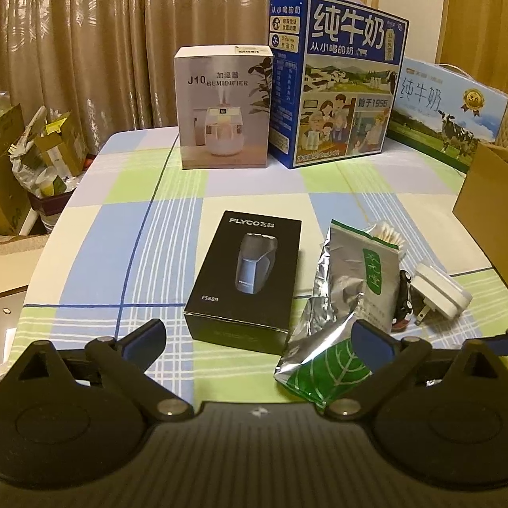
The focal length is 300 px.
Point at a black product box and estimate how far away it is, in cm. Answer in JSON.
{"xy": [239, 302], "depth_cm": 21.8}
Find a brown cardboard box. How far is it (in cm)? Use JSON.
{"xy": [63, 148], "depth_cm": 75.2}
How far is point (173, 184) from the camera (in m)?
0.410
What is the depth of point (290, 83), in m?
0.371
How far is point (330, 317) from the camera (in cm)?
22.2
